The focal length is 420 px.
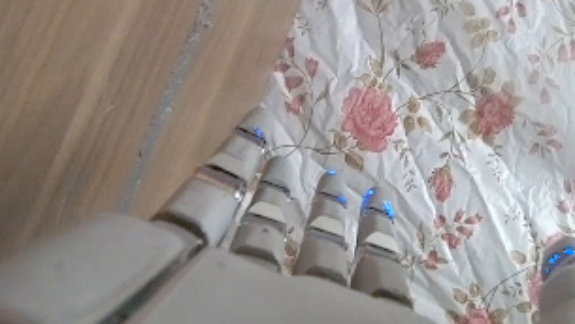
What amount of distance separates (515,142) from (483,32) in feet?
0.483

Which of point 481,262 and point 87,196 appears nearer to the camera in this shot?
point 87,196

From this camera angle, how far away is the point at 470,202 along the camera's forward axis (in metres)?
0.540

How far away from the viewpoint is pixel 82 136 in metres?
0.246

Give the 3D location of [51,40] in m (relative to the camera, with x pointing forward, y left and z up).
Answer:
(0.199, 0.093, 0.045)

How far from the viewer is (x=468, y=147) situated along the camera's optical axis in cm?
55.2

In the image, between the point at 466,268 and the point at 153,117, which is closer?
the point at 153,117

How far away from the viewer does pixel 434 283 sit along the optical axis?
0.542 metres

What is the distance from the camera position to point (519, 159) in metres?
0.543

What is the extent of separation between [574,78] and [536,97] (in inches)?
2.49

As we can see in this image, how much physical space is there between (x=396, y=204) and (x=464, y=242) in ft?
0.345

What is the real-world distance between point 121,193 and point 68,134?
0.085 m

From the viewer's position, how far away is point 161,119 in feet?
1.068

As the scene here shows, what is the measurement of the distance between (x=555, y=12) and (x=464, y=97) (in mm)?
170

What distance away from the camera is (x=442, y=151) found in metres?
0.553

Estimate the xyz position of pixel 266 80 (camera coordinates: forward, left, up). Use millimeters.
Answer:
(556, 21, 95)

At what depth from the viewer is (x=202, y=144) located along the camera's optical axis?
42.9 cm

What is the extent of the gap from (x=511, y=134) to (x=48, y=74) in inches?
20.92

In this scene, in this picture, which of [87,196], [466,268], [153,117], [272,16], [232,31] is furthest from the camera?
[466,268]

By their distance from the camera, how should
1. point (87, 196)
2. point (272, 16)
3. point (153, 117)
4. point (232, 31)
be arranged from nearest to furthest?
point (87, 196), point (153, 117), point (232, 31), point (272, 16)

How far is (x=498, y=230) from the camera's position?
53.1 cm

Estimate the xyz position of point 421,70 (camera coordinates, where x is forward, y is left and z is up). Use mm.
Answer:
(563, -187, 117)

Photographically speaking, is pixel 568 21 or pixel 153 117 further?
pixel 568 21
